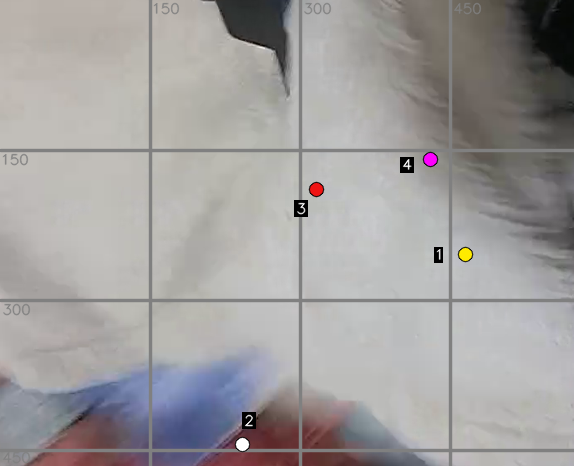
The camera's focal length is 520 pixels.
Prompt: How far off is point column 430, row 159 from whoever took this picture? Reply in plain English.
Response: 8 centimetres from the camera.

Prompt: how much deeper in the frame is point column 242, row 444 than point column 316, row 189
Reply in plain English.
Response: Something like 31 centimetres.

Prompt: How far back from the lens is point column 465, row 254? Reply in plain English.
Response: Roughly 9 centimetres.

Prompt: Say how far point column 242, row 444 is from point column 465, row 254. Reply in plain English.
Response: Just about 38 centimetres.

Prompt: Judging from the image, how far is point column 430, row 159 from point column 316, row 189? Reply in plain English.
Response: Somewhere around 3 centimetres.

